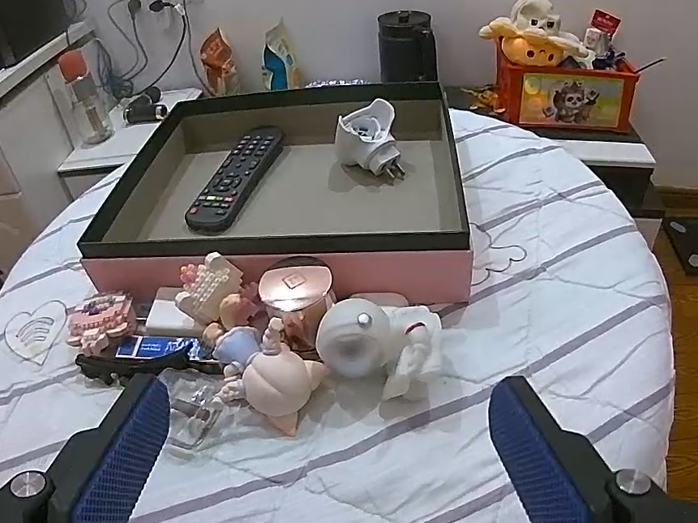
Does the white plug adapter sit sideways between the black remote and the image's left edge?
No.

To shift the view from the black remote toward the white plug adapter, should the camera pan right or left?
Right.

